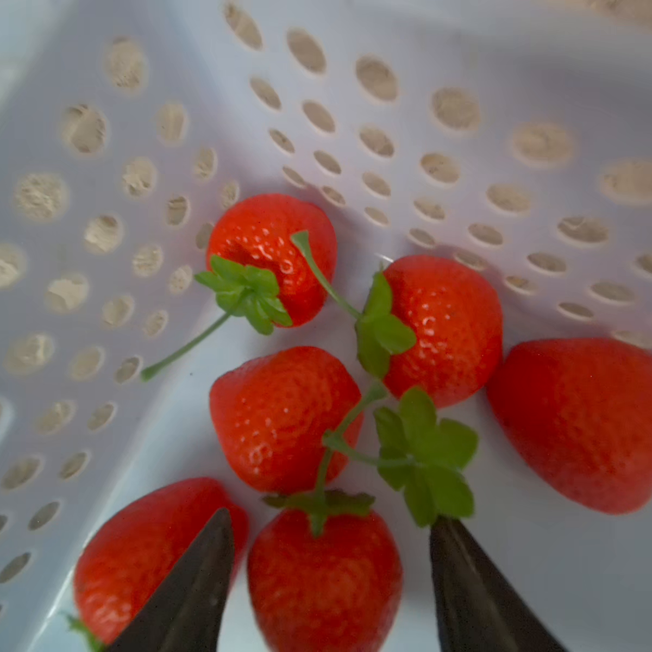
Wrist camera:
(1) Could you tell me whether one of the strawberries would fit into a gap 2 centimeters wide? (Y/N)
Solution: N
(2) Depth reading at the strawberries?
Solution: Looks like 8.7 centimeters.
(3) At what distance from the camera does the basket appear?
Solution: Around 6.4 centimeters.
